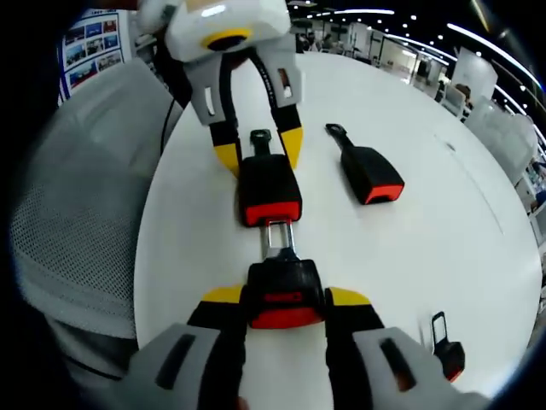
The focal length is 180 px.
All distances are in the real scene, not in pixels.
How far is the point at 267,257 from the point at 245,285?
27 millimetres

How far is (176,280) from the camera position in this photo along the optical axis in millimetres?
128

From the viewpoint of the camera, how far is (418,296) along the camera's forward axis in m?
0.114

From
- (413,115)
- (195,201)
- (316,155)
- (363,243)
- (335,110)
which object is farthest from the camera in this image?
(413,115)

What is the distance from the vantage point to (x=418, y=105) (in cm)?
43.8

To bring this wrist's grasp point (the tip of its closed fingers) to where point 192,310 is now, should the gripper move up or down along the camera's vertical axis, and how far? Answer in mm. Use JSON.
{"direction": "down", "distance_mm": 18}

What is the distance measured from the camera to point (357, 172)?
168 mm

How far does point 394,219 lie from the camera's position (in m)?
0.162

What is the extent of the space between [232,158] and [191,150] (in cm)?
10.9

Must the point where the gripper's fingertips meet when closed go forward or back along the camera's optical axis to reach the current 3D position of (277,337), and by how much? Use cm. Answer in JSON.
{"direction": "back", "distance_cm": 1.9}

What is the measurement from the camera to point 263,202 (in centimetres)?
13.6

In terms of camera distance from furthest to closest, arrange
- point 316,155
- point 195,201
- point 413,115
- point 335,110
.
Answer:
point 413,115
point 335,110
point 316,155
point 195,201

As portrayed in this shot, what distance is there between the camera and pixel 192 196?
17.9 centimetres

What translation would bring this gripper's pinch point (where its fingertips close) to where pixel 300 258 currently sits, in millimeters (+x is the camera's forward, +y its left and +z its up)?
(17, -13, 22)

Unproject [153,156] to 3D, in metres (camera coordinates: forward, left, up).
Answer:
(0.237, 0.210, 0.087)

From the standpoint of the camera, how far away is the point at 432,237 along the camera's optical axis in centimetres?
14.8

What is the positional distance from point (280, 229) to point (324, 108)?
0.272 meters

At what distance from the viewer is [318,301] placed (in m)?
0.102

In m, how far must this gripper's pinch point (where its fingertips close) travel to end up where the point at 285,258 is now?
0.026

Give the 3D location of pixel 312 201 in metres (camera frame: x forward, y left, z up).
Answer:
(0.175, -0.033, 0.008)

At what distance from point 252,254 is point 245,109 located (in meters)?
0.276

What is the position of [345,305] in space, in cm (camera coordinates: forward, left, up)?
(8.1, -3.5, -5.0)

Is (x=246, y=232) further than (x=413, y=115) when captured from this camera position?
No

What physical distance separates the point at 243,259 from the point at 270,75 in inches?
6.03

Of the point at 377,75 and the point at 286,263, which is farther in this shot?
the point at 377,75

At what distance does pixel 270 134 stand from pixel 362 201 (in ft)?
0.506

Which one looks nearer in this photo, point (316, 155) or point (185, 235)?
point (185, 235)
